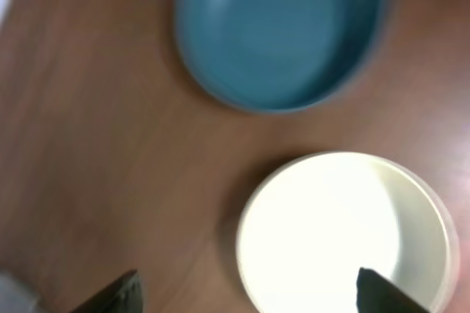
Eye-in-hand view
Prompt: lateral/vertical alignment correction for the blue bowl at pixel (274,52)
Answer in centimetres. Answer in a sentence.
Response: Getting the TCP in line with the blue bowl takes 3.4 cm right and 4.8 cm up.

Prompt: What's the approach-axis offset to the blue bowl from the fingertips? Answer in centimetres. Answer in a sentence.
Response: The remaining forward travel before the fingers are even with the blue bowl is 30.5 cm.

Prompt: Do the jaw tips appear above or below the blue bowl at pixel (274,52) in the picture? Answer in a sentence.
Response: The jaw tips appear below the blue bowl at pixel (274,52) in the picture.

